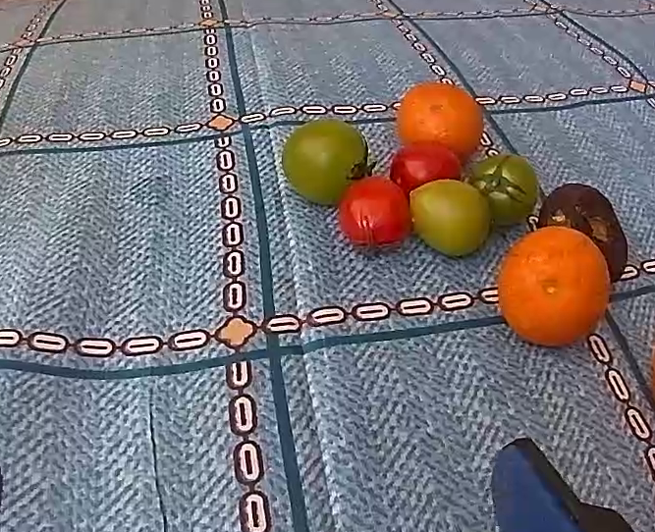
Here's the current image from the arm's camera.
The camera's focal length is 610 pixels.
1. Determine the distance from the blue checked tablecloth @ (x=90, y=243) to the spot at (x=579, y=479).
8 in.
2. Is the blue checked tablecloth @ (x=90, y=243) in front of the spot at (x=17, y=145), as seen from the camera? (yes/no)
Yes.
3. how far past the spot at (x=445, y=512) is the spot at (x=377, y=121), depth-wise
5 in.
4. Of the spot at (x=418, y=428) and the spot at (x=116, y=114), which lies nearer to the camera?
The spot at (x=418, y=428).
5. how far away is the spot at (x=100, y=493) from the camera in this shot
6 in.
